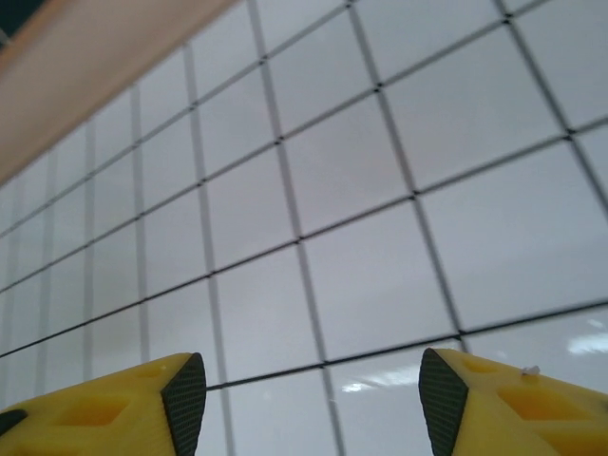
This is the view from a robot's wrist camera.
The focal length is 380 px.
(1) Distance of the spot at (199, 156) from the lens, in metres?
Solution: That's 0.403 metres.
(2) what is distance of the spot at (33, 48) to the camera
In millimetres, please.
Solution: It's roughly 471 millimetres from the lens.
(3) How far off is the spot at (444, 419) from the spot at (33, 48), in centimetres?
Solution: I get 60.5 centimetres.
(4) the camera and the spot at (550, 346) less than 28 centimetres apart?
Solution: Yep.
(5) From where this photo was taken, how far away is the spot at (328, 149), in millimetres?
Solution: Its depth is about 320 millimetres.
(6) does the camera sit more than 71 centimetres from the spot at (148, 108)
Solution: Nope.
